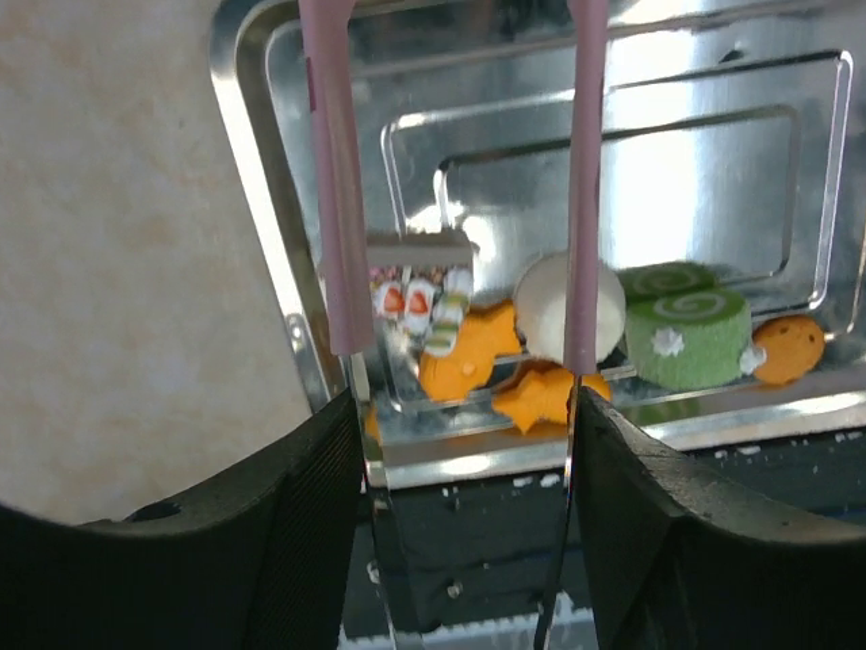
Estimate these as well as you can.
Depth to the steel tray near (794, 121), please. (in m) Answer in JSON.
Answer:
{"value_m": 0.280}
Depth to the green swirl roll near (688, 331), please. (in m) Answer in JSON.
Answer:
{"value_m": 0.273}
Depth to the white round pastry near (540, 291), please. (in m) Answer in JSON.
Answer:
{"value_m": 0.286}
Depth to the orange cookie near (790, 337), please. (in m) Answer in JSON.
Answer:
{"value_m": 0.320}
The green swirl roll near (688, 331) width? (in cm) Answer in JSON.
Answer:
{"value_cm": 5.8}
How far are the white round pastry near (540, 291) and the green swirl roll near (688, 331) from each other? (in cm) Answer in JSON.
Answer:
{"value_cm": 7.1}
